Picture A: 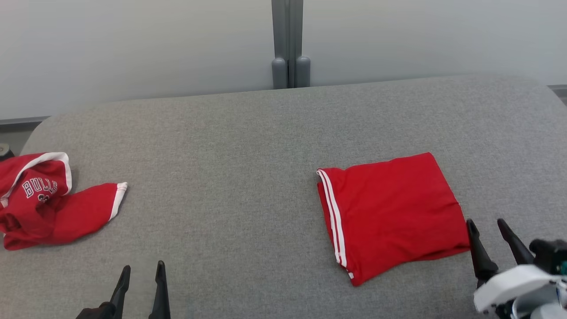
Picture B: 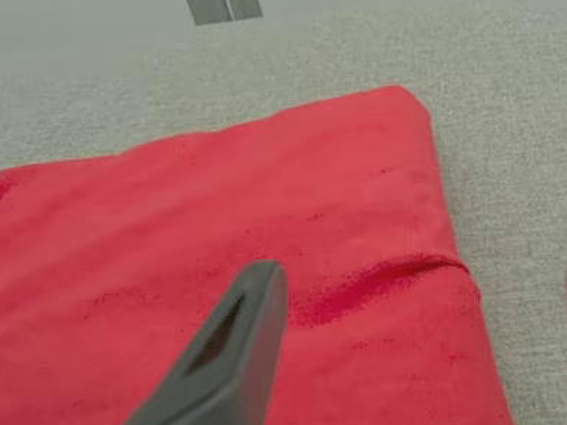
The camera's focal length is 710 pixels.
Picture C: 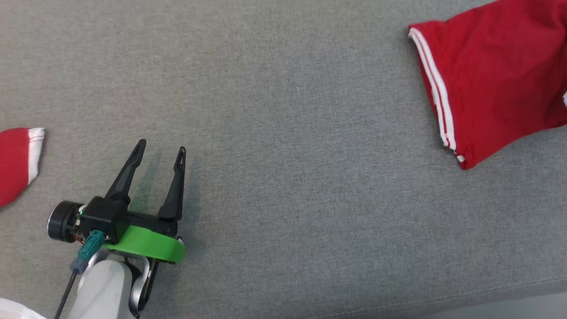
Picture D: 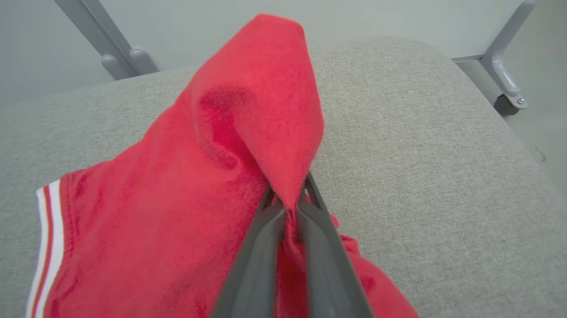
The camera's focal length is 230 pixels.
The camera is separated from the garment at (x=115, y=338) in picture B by 7.8 inches.
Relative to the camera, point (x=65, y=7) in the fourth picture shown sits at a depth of 16.0 inches.
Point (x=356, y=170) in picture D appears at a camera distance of 7.6 inches.
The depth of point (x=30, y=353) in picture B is 8.0 inches.
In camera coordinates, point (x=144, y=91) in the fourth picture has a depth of 9.9 inches.
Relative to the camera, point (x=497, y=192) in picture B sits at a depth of 10.0 inches.
